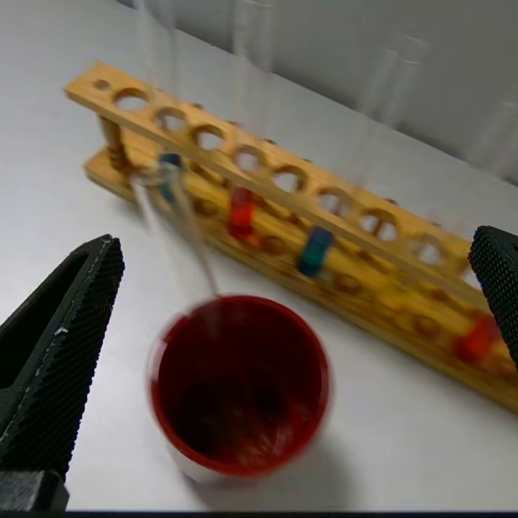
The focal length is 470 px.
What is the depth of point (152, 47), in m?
0.247
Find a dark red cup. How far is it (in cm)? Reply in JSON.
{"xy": [239, 373], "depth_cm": 27.6}
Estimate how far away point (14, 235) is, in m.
0.332
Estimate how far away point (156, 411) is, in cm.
19.0
